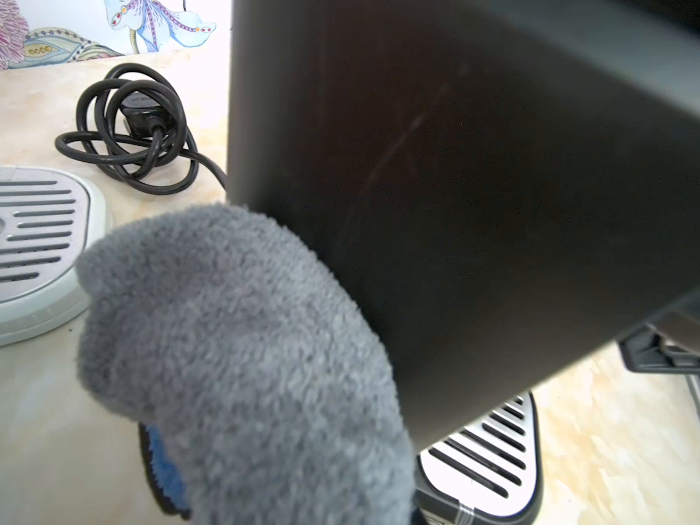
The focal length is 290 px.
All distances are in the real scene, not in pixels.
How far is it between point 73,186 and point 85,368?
7.82 inches

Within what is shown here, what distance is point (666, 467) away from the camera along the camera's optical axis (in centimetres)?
22.9

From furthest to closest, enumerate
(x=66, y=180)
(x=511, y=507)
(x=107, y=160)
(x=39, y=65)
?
(x=39, y=65) → (x=107, y=160) → (x=66, y=180) → (x=511, y=507)

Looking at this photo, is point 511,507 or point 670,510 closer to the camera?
point 511,507

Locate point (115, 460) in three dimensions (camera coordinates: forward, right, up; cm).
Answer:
(13.8, -11.0, -8.7)

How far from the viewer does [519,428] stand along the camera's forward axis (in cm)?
18.0

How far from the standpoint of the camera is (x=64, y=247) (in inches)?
6.65

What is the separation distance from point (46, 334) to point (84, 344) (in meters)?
0.150

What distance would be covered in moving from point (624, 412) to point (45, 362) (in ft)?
1.326

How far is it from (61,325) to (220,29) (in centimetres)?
51.6

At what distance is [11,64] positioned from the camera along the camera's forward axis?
0.302 m

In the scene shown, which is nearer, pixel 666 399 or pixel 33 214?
pixel 33 214

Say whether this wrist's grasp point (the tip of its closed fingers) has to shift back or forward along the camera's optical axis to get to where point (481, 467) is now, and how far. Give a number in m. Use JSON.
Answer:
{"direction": "forward", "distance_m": 0.063}

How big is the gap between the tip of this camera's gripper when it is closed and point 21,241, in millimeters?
204

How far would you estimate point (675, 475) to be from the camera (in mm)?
227

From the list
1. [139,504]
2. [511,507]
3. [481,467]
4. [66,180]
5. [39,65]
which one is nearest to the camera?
[139,504]

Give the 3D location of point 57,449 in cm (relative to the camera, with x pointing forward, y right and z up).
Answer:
(13.4, -13.4, -8.0)

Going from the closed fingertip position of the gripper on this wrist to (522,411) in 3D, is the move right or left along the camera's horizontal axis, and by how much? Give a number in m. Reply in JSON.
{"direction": "right", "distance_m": 0.109}

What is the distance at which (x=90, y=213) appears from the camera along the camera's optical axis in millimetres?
188

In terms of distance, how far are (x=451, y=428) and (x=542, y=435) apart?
0.190 m

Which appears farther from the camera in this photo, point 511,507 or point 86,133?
point 86,133

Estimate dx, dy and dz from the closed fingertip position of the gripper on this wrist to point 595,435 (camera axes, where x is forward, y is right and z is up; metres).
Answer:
(0.131, 0.187, -0.074)

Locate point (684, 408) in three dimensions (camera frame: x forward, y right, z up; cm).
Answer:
(27.4, 30.4, -12.4)

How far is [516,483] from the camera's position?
74 millimetres

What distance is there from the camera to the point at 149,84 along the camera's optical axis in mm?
228

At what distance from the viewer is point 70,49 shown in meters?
0.336

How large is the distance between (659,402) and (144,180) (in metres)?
0.487
